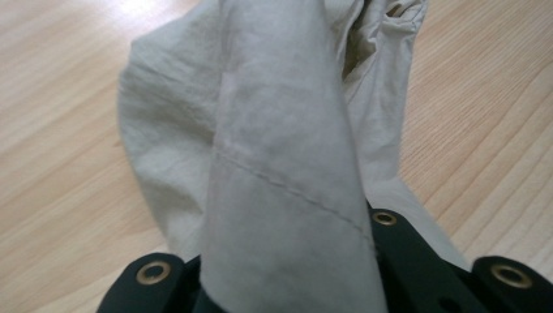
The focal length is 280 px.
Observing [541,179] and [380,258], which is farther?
[541,179]

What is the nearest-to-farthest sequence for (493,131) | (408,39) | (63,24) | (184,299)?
(184,299)
(493,131)
(408,39)
(63,24)

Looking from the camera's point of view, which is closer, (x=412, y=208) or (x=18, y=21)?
(x=412, y=208)

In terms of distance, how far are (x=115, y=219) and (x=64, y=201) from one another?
0.036 metres

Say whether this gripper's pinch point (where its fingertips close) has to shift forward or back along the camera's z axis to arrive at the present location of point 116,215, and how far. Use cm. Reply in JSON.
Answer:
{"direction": "forward", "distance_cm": 5.2}

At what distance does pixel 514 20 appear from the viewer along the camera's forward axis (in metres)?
0.211

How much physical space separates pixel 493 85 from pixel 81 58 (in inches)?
11.73

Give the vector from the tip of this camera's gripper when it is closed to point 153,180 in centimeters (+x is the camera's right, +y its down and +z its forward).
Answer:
(-8.0, 0.6, 4.9)

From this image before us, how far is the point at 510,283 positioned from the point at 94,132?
0.218m

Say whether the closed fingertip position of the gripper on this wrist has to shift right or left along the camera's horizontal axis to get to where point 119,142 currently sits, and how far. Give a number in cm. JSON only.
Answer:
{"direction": "left", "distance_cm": 11.2}

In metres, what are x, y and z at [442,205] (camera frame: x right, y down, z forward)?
(0.095, 0.028, 0.161)

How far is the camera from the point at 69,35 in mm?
223

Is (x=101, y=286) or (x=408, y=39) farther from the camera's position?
(x=408, y=39)

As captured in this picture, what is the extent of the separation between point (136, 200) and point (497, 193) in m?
0.212

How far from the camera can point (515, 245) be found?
15.1 centimetres

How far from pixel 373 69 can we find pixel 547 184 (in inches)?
4.77

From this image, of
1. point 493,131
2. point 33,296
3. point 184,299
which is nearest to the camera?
point 184,299

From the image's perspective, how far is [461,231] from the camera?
0.508 feet

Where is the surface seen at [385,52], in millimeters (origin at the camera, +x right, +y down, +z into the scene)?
(76, -72, 196)

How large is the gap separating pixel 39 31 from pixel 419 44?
0.970 ft

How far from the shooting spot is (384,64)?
0.194 meters

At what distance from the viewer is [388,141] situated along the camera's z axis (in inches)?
6.87

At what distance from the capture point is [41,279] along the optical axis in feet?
0.505

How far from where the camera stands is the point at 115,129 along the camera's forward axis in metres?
0.188

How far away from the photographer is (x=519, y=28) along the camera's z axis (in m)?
0.208

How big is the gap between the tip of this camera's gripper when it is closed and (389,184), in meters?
0.077

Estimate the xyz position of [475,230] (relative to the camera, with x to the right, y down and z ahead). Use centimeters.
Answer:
(11.0, 4.1, 15.5)
